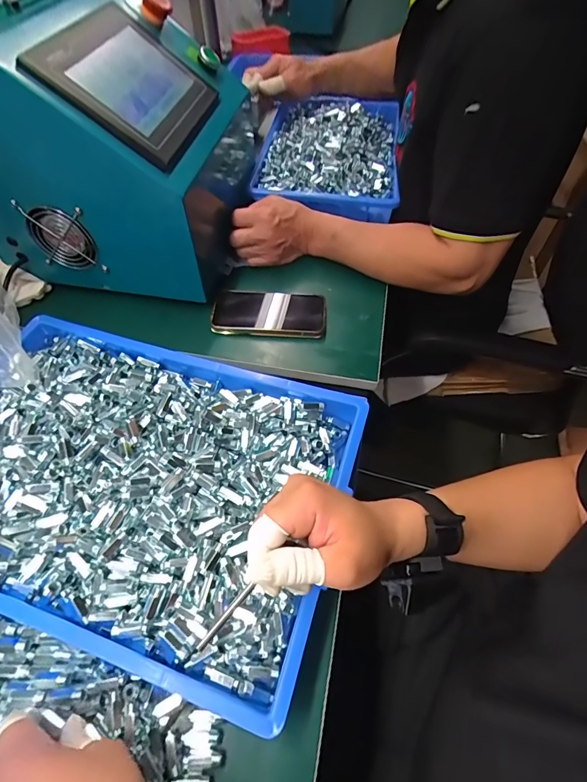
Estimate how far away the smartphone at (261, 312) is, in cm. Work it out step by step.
Edges: (212, 312), (326, 317)
True size across the view ≈ 15.7 cm
Apparent size = √((326 − 212)² + (317 − 312)²) = 114 px
Focal length ≈ 410 px
Distance from the camera = focal length × true size ÷ apparent size = 410 × 15.7 ÷ 114 = 56.5 cm
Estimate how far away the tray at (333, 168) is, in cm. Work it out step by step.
Edges: (250, 183), (398, 182)
True size across the view ≈ 26.6 cm
Apparent size = √((398 − 250)² + (183 − 182)²) = 148 px
Distance from the camera = focal length × true size ÷ apparent size = 410 × 26.6 ÷ 148 = 73.7 cm
